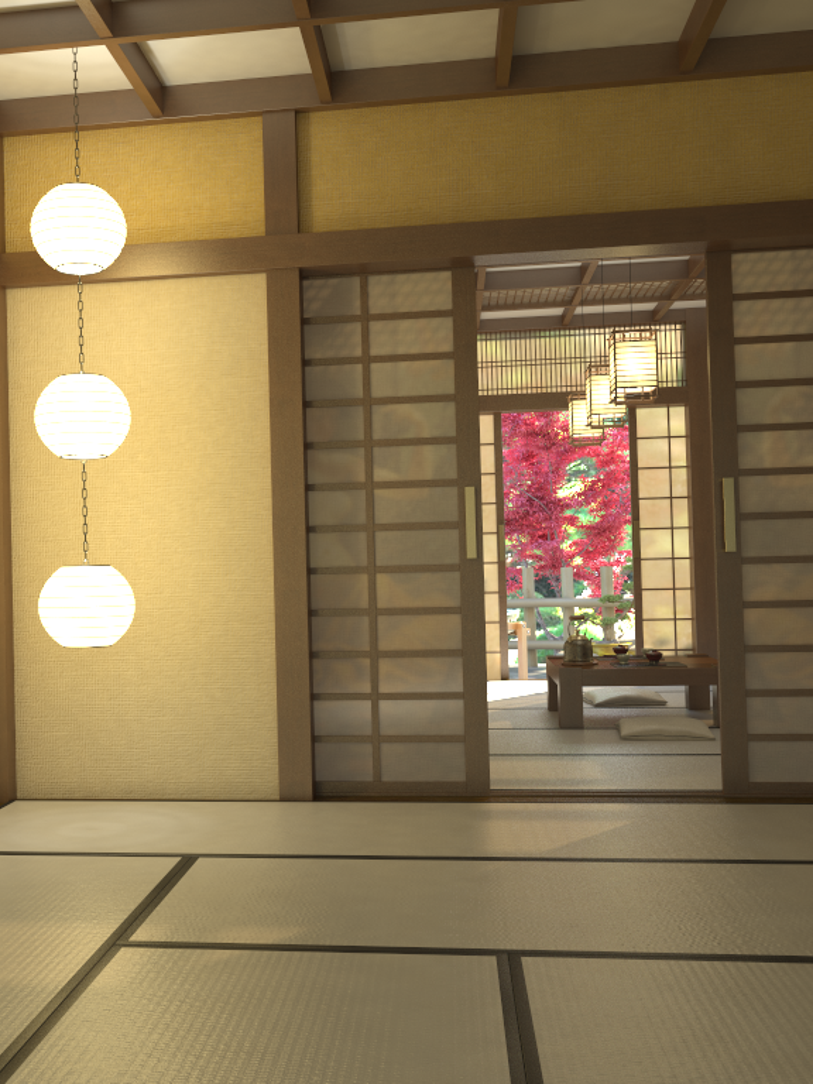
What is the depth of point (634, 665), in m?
7.388
